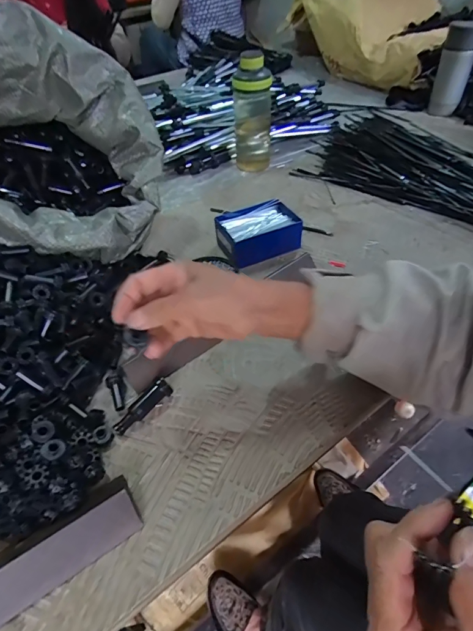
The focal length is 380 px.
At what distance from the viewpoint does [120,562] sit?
0.960 ft

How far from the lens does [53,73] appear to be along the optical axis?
0.512 m

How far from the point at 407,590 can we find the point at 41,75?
65.9cm

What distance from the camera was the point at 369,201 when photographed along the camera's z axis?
655 millimetres

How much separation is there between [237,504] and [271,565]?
0.708 meters

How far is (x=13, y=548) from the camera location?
298 mm

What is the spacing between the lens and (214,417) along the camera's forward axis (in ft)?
1.230

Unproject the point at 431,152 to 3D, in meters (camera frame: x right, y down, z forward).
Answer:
(0.351, -0.294, 0.678)

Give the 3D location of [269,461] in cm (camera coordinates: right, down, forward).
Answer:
(3.0, 13.3, 34.1)

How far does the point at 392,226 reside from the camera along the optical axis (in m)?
0.593

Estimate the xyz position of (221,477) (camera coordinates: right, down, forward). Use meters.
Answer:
(-0.013, 0.143, 0.332)

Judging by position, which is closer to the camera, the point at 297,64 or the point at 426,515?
the point at 426,515

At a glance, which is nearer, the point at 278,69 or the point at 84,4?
the point at 84,4

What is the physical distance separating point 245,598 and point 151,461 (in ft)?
2.027

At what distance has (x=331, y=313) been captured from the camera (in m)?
0.306

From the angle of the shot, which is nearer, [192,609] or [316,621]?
[316,621]

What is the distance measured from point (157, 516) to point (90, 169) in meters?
0.493

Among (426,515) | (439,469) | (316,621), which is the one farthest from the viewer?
(439,469)

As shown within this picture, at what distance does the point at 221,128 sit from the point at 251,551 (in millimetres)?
952

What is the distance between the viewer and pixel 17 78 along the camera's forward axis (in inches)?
19.97

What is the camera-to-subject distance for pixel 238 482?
32.9 centimetres

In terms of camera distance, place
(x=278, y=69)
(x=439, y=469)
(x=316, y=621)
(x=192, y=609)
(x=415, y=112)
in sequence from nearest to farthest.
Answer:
1. (x=316, y=621)
2. (x=192, y=609)
3. (x=415, y=112)
4. (x=439, y=469)
5. (x=278, y=69)

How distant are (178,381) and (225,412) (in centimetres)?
6.6
